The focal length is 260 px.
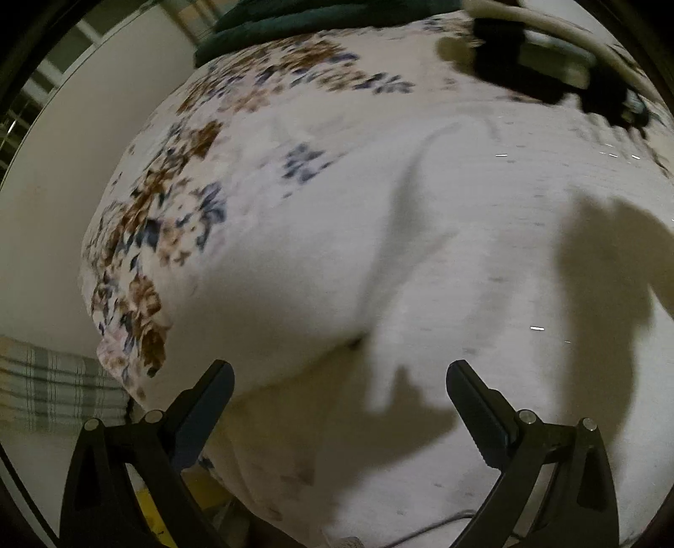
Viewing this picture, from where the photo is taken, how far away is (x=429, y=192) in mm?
199

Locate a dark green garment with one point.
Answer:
(303,20)

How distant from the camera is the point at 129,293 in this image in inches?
13.00

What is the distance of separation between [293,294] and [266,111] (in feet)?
1.01

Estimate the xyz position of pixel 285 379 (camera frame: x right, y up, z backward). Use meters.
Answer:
(-0.045, -0.076, -0.200)

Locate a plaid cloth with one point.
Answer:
(45,378)

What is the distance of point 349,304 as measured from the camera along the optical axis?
194mm

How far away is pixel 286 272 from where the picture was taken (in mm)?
219

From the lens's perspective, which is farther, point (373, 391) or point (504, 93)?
point (504, 93)

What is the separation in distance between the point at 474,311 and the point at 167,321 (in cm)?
32.5

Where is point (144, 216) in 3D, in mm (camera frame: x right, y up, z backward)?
(-338, 121, -341)

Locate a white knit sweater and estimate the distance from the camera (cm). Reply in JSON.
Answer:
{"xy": [485, 261], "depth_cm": 16.8}

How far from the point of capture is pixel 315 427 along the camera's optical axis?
7.31 inches

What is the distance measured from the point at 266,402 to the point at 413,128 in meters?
0.31

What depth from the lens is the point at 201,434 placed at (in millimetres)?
72

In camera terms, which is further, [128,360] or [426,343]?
[128,360]

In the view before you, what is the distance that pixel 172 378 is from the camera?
25.2cm

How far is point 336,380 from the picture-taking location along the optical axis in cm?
18.6

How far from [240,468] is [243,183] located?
0.32 metres

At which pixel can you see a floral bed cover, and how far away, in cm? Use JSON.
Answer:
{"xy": [176, 220], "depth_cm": 29.8}

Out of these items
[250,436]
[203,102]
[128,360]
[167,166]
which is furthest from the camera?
[203,102]
